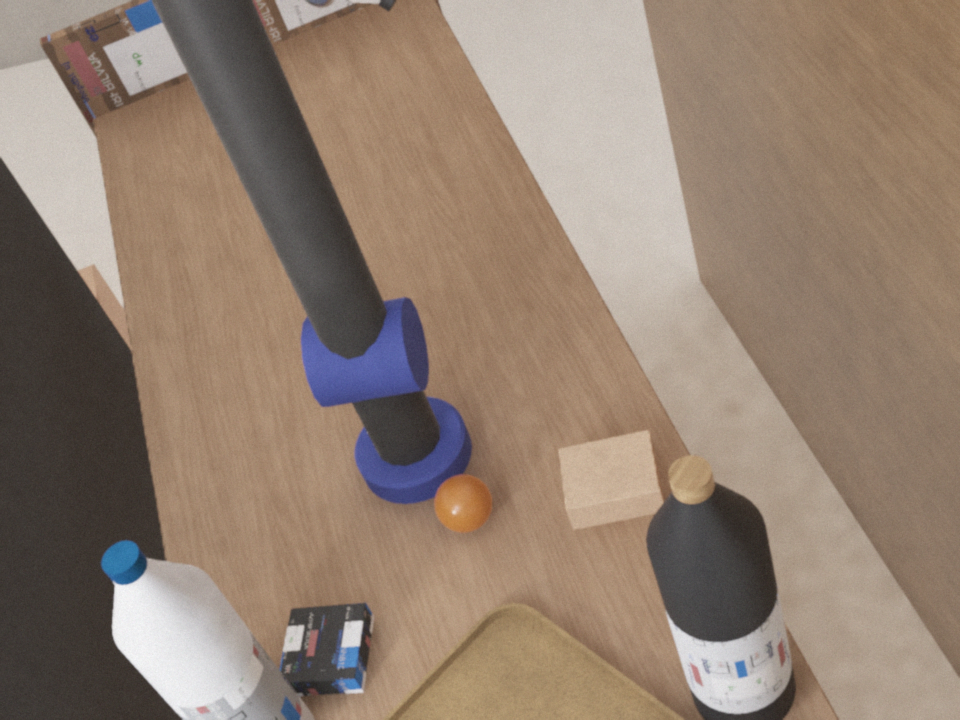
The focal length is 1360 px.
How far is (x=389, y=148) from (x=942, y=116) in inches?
30.14

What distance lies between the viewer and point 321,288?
1.195 meters

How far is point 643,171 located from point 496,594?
1.783 meters

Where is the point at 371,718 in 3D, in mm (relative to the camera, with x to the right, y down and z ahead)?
(-99, 326, 1234)

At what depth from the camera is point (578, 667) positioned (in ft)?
3.968

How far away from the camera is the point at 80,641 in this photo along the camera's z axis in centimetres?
153.8

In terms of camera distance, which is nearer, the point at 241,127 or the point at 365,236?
the point at 241,127

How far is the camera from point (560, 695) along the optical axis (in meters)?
1.196

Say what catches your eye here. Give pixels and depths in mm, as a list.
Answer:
- ball (463, 503): 1304 mm
- box (610, 480): 1296 mm

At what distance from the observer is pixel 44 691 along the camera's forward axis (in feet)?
4.521

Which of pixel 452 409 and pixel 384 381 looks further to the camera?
pixel 452 409

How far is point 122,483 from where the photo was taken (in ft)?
6.466

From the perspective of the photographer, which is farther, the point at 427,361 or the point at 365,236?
the point at 365,236

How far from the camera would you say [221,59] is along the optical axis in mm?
1027

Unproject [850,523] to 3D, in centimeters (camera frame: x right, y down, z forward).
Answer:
(60.6, 26.7, 221.8)

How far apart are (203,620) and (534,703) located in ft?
1.034

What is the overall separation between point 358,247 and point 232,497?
385mm

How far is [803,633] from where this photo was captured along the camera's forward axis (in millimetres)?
2111
